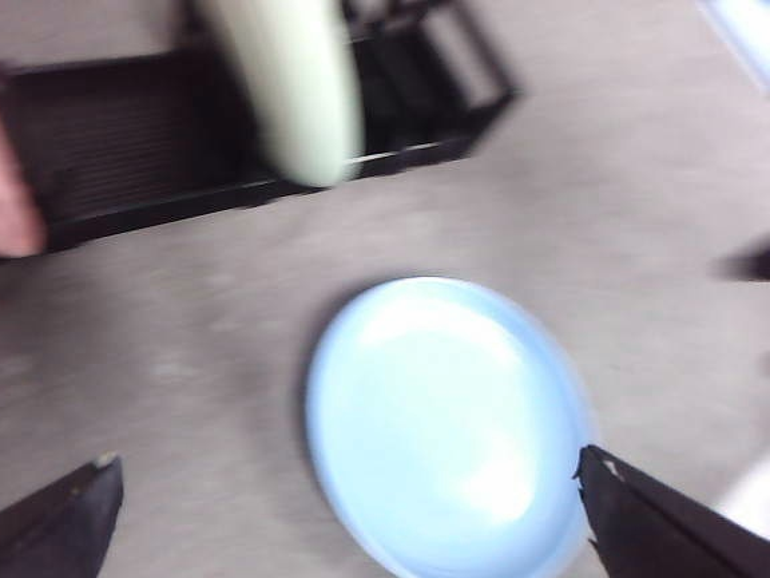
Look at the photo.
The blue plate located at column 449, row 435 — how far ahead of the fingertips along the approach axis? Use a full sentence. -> Ignoring sideways offset, the blue plate located at column 449, row 435 is ahead of the fingertips along the approach axis by 24.7 centimetres.
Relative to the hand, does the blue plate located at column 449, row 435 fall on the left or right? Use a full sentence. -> Measured against the claw, the blue plate located at column 449, row 435 lies right.
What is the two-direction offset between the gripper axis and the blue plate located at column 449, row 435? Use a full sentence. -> Aligning the claw with the blue plate located at column 449, row 435 in the end effector's frame takes 6.4 centimetres to the right and 14.1 centimetres down.
